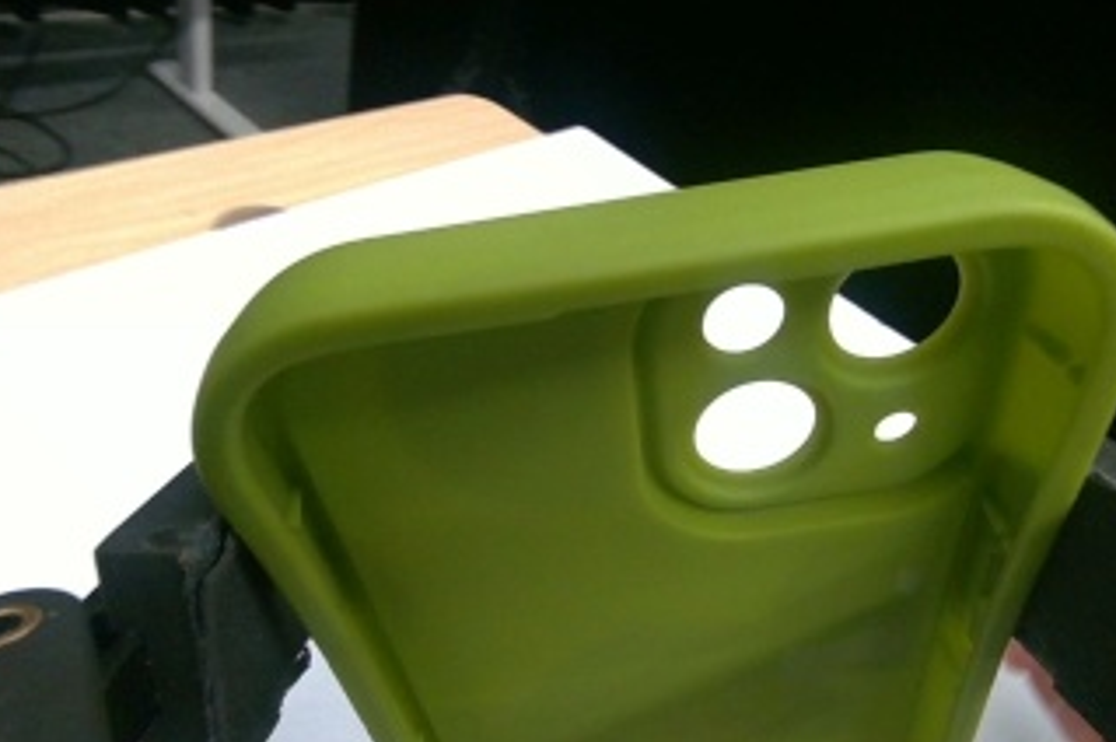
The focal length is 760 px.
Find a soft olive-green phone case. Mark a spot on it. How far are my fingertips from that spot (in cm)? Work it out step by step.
Where the fingertips would meet: at (653, 428), depth ≈ 11.2 cm
Soft olive-green phone case: at (683, 544), depth ≈ 8.0 cm
Forward = object depth − fingertip depth = 8.0 − 11.2 = -3.2 cm
Right of the fingertips ≈ 0.0 cm
Down from the fingertips ≈ 1.0 cm
Total distance = √(forward² + right² + down²) = √((-3.2)² + 0.0² + 1.0²) = 3.4 cm
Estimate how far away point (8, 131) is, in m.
1.397
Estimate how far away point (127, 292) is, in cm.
30.3
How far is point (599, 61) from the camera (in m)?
1.259
